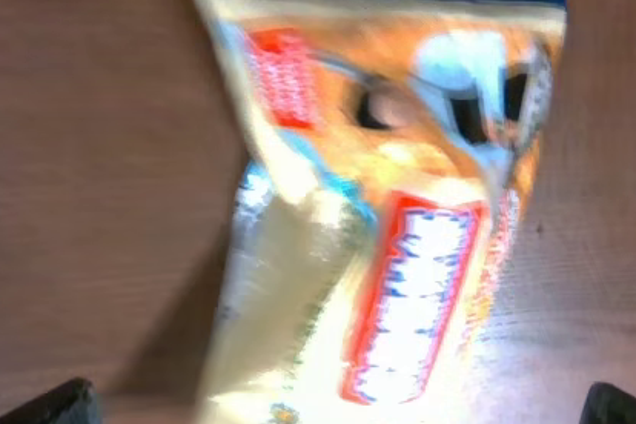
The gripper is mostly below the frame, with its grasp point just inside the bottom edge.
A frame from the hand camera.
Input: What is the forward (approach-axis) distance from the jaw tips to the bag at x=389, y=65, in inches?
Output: around 4.0 in
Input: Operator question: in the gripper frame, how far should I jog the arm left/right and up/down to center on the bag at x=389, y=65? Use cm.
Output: right 1.7 cm / up 5.1 cm
